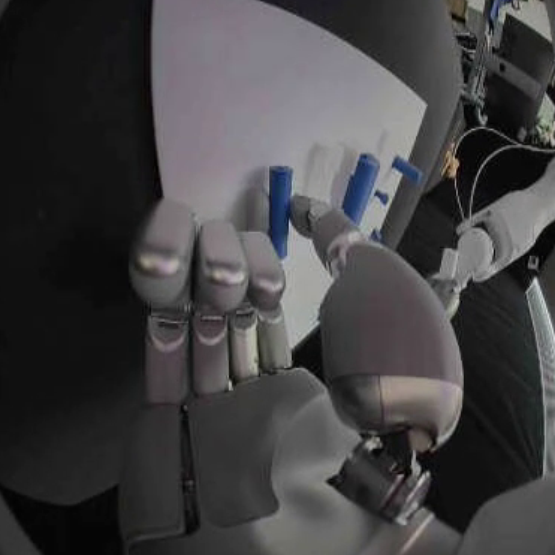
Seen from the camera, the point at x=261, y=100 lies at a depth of 10 cm.
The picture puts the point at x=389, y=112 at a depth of 18 cm.
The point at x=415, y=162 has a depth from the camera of 34 cm.
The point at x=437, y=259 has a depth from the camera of 139 cm.
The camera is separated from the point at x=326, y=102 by 12 cm.
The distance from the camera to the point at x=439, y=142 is 42 cm.
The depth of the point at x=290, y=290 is 24 cm.
